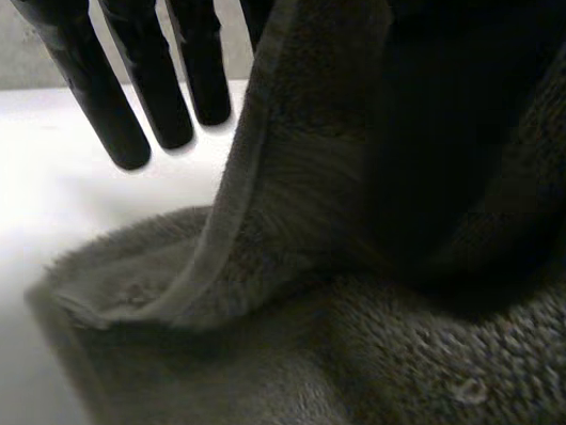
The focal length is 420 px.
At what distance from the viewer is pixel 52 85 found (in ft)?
1.929

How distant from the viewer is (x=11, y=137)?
1.170 ft

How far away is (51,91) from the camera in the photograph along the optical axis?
22.39 inches

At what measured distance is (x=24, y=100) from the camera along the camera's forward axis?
507 mm
